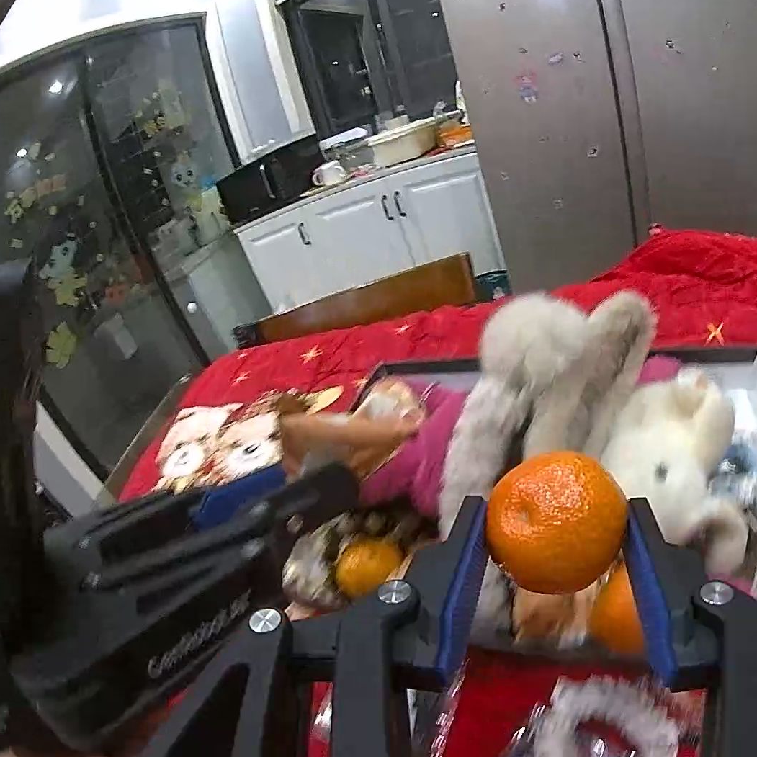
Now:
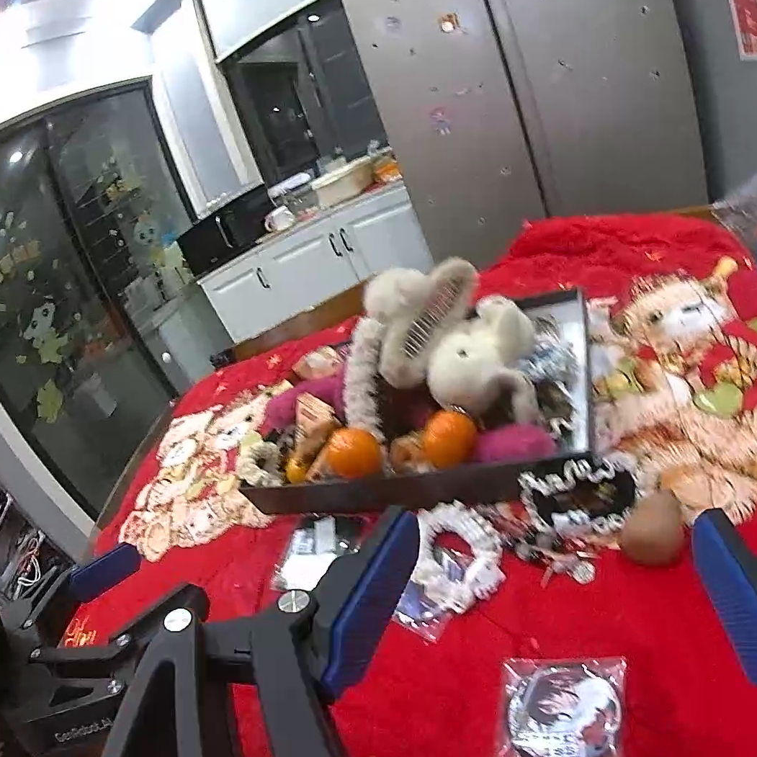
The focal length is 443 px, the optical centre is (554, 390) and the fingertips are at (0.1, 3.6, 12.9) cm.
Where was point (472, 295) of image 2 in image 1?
[645, 351]
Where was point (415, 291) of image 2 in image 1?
[578, 347]
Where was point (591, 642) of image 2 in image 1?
out of view
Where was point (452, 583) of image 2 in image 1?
out of view
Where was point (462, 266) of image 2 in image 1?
[635, 305]
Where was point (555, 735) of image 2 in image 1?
out of view
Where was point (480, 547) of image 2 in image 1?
[654, 756]
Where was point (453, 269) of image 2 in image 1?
[624, 310]
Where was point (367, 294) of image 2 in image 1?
[489, 330]
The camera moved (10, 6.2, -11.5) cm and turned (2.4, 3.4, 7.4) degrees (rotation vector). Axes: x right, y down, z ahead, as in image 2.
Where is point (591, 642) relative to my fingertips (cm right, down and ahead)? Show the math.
Match in image 1: out of view, so can't triangulate
Estimated depth ≈ 20.2 cm
Right of the camera ≈ 1.9 cm
Down from the camera ≈ 13.1 cm
Offset = (right, down, depth) - fingertips = (1.9, 13.1, 20.2) - (0.1, 3.6, 12.9) = (1.8, 9.5, 7.3) cm
Between the fingers? no
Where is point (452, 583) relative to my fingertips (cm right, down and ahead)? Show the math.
Match in image 1: out of view, so can't triangulate
Estimated depth ≈ 23.8 cm
Right of the camera ≈ -5.9 cm
Down from the camera ≈ 11.3 cm
Offset = (right, down, depth) - fingertips = (-5.9, 11.3, 23.8) - (0.1, 3.6, 12.9) = (-6.0, 7.7, 10.9) cm
Between the fingers? no
